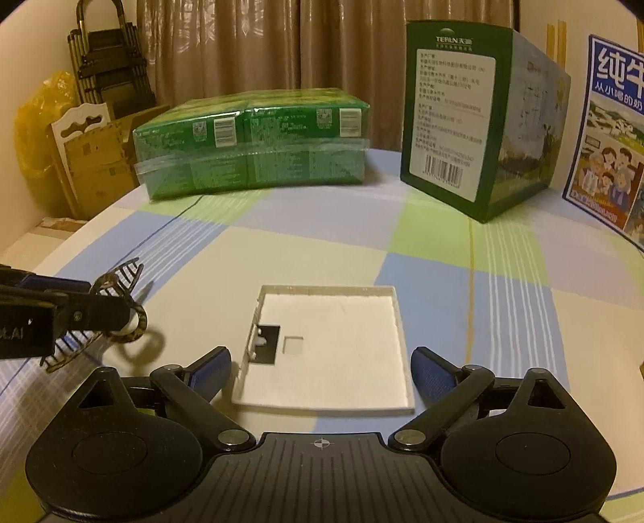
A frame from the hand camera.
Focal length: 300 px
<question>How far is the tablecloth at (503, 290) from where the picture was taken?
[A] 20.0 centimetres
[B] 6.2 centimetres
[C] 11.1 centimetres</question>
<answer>A</answer>
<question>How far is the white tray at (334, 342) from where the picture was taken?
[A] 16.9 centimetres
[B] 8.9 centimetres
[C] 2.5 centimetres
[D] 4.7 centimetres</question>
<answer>A</answer>
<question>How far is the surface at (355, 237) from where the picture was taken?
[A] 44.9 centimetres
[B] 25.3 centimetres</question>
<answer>B</answer>
